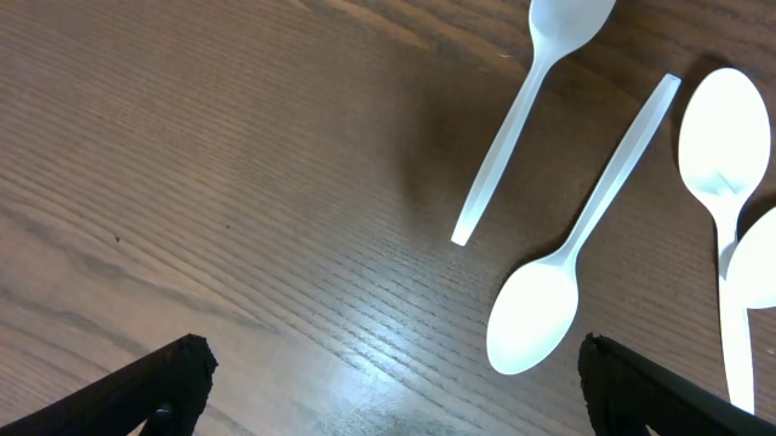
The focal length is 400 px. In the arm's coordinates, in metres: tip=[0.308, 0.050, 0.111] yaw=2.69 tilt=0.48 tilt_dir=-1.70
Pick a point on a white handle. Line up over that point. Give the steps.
White handle: at (634, 143)
Spot straight below the gripper: (424, 280)
Gap right in the picture ≈ 0.104 m
Gap up in the picture ≈ 0.073 m
Picture right, in the arm's axes = (cos(yaw), sin(yaw)) = (cos(2.69), sin(2.69)) = (-0.900, 0.436)
Picture up, in the arm's axes = (-sin(yaw), cos(yaw)) = (-0.436, -0.900)
Move = gap right · picture right + gap up · picture up = 0.104 · (-0.900, 0.436) + 0.073 · (-0.436, -0.900) = (-0.125, -0.020) m
Target = tip + move = (0.308, 0.050) + (-0.125, -0.020) = (0.183, 0.030) m
Length of the move = √((-0.125)² + (-0.020)²) = 0.127 m
Lined up before the move (within 0.02 m)? 0.127 ≥ 0.02, so no
